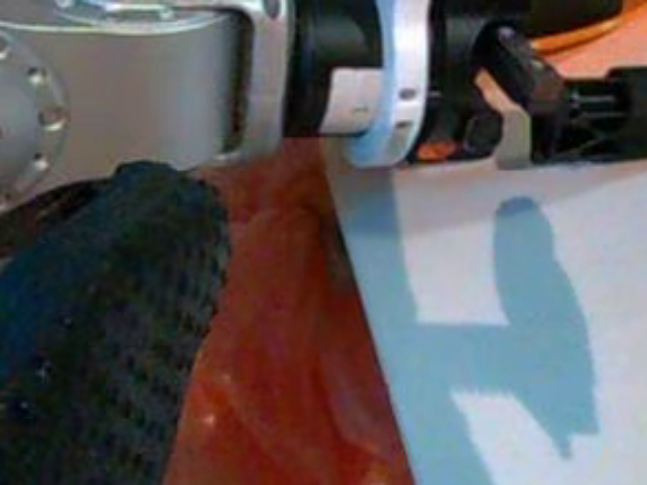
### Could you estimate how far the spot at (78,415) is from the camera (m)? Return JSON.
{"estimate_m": 0.073}

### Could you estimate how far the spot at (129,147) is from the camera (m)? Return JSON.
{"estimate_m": 0.219}

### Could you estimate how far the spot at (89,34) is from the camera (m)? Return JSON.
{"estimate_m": 0.197}

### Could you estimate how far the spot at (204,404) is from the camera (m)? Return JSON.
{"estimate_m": 0.425}

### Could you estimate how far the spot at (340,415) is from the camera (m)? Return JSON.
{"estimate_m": 0.405}

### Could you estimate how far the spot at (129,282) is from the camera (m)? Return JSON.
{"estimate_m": 0.081}

